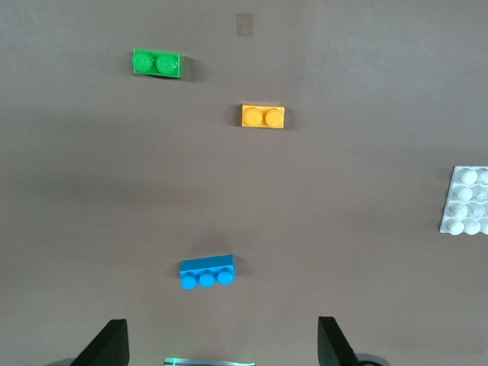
Would a 0.13 m advance of the TCP along its approach vector fall short of the yellow block?
1: Yes 2: No
1
How far does the green two-stud brick at (155, 62) sit from the gripper fingertips?
1: 0.387 m 2: 0.640 m 3: 0.234 m
1
Does the blue three-stud brick at (208, 272) lie on the left-hand or right-hand side of the gripper?
1: right 2: left
2
how far is the blue three-stud brick at (208, 272) in front of gripper along the direction its pointing
1: 2.681 m 2: 0.746 m 3: 0.394 m 4: 1.414 m
3
How far is the yellow block displaced sideways from the gripper fingers?
1: right: 0.037 m 2: left: 0.037 m
1
